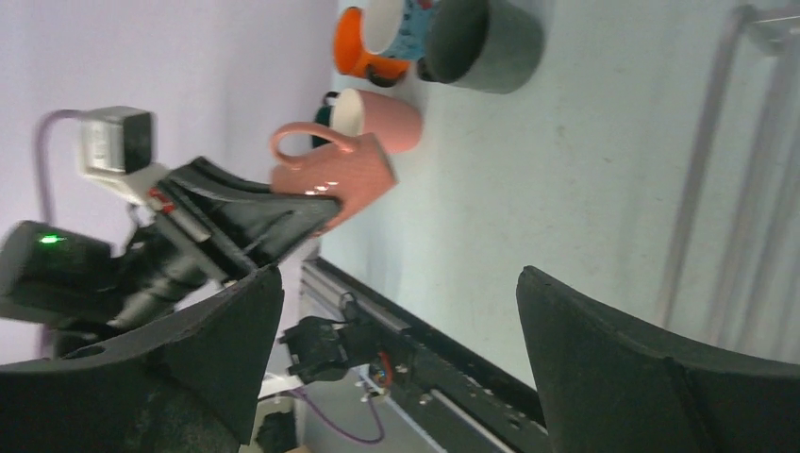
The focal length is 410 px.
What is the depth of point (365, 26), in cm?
48.0
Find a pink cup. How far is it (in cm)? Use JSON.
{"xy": [368, 112], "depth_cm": 49.5}
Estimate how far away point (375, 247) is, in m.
0.663
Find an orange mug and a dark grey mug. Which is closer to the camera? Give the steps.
Orange mug: at (342, 170), depth ≈ 31.0 cm
Dark grey mug: at (490, 32), depth ≈ 34.9 cm
Compare the depths: 31.0 < 34.9
Closer: orange mug
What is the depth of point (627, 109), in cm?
34.2
